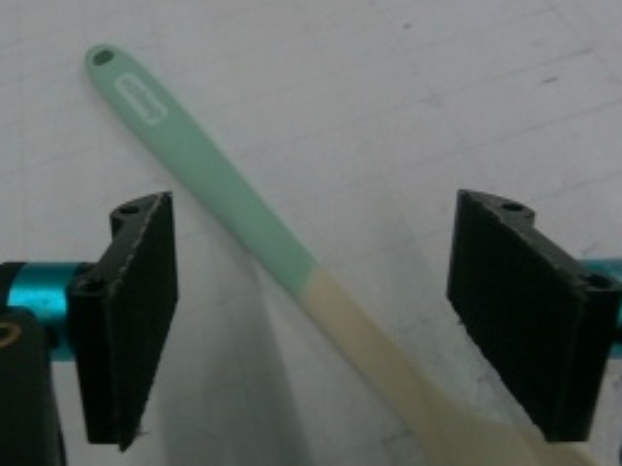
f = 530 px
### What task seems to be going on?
Picking up a kitchen utensil

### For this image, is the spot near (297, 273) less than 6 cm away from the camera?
no

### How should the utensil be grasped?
Close the jaws across its narrow handle, lined up at right angles to its length.

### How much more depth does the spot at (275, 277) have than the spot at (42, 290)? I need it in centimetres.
~5.7 cm

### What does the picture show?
A utensil with a green and beige handle lies diagonally on a pale, faintly lined surface between two black gripper jaws.

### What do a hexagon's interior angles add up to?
The interior angles of a hexagon add up to 720 degrees.

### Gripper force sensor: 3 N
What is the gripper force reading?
3 N

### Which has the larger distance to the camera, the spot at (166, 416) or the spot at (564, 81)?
the spot at (564, 81)

